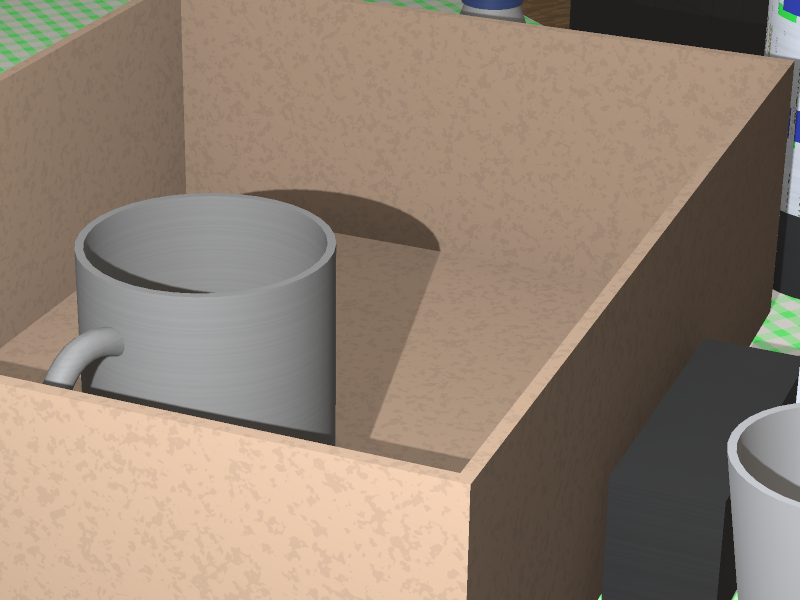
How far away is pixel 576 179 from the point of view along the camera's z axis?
99.5cm

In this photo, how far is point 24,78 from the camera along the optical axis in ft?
3.00

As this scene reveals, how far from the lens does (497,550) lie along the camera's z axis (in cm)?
63.8

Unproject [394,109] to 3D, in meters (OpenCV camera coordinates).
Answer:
(-0.003, -0.089, 1.016)

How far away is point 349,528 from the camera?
0.62 meters

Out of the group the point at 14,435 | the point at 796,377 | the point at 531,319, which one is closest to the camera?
the point at 14,435

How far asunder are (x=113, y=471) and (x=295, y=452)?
63 mm

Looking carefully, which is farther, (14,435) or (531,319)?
(531,319)

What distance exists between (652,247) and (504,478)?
0.497 feet

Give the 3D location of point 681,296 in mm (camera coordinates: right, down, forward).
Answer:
(105, -1, 810)

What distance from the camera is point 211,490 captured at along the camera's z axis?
637 millimetres

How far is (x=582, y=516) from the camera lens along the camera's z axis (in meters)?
0.73

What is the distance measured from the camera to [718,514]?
732 millimetres

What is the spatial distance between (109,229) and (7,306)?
170 millimetres

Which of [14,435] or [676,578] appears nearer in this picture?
[14,435]

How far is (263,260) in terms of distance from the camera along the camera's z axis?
0.80 meters

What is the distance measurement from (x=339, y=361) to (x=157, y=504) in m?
0.29

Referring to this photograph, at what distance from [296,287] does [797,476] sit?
18.1cm

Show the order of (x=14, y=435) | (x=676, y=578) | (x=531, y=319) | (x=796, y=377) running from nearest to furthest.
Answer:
1. (x=14, y=435)
2. (x=676, y=578)
3. (x=796, y=377)
4. (x=531, y=319)

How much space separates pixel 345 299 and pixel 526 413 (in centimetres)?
35.2

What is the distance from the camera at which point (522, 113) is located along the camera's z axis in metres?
0.99

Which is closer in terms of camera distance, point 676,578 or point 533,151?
point 676,578

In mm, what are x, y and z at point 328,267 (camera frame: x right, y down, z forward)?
(-25, -11, 748)
